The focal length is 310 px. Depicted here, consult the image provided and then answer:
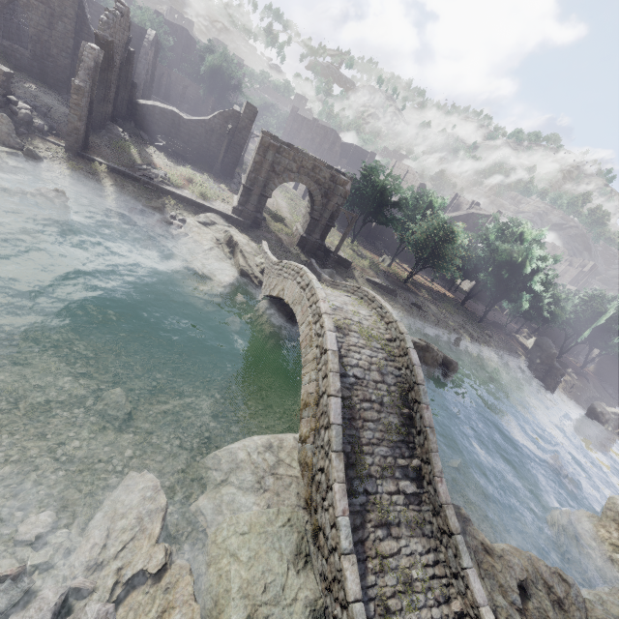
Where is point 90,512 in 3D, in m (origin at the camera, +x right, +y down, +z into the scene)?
(-4.82, 4.46, 6.81)

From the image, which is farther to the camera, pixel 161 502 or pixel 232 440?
pixel 232 440

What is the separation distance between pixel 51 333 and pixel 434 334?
28.3 m

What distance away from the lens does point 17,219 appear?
13992 mm

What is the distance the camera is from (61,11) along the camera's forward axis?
73.8ft

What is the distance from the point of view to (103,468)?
7793 mm

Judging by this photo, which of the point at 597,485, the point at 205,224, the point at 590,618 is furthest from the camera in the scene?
the point at 597,485

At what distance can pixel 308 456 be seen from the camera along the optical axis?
903cm

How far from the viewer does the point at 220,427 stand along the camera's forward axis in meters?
10.5

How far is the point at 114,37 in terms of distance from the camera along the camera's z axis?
19484 mm

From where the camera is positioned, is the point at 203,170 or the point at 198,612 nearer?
the point at 198,612

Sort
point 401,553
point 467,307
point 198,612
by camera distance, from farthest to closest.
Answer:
point 467,307 → point 401,553 → point 198,612

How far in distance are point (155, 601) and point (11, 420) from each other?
5.79 m

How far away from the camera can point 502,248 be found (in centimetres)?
3578

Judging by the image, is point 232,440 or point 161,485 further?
point 232,440

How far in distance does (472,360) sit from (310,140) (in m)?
58.8

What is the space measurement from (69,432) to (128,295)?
7327mm

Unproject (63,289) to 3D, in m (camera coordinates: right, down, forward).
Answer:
(-10.03, -0.81, 12.61)

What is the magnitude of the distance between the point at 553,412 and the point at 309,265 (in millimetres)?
29793

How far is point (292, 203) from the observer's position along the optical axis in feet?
125

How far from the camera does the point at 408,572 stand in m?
7.83

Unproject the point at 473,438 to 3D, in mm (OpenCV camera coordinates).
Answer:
(10081, 7940, 19031)

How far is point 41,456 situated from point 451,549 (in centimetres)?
1083
